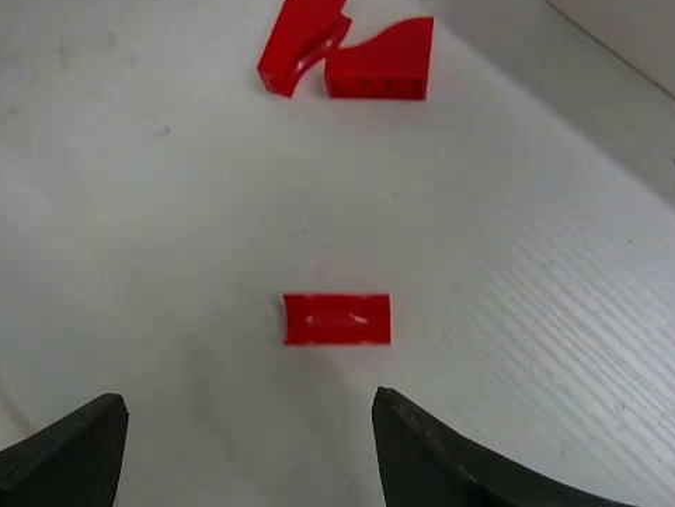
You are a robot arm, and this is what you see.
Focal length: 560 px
Approach-axis distance from fingertips to the small red lego near x=388, y=66, please. The small red lego near x=388, y=66 is 8.7 centimeters ahead.
Hey, is the hand aimed at the small red lego near x=388, y=66 to within about 2.8 centimeters? Yes or no? no
